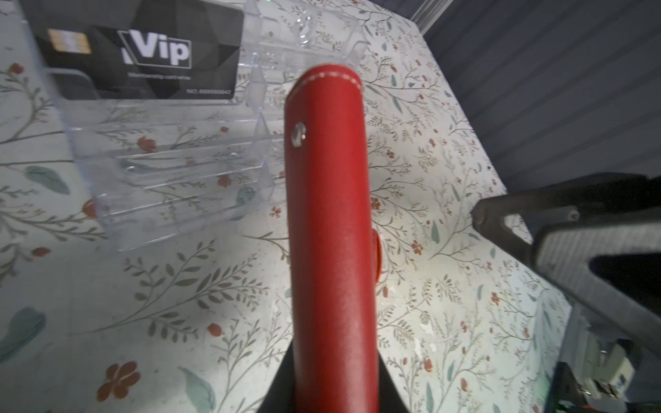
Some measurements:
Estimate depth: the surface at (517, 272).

Its depth is about 40.5 cm.

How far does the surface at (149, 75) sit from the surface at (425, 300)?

roughly 29.9 cm

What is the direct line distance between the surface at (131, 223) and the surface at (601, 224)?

I get 22.2 cm.

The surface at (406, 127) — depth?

37.9 cm from the camera.

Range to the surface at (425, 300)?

It's about 26.4 cm away.

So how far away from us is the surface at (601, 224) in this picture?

6.7 cm from the camera.

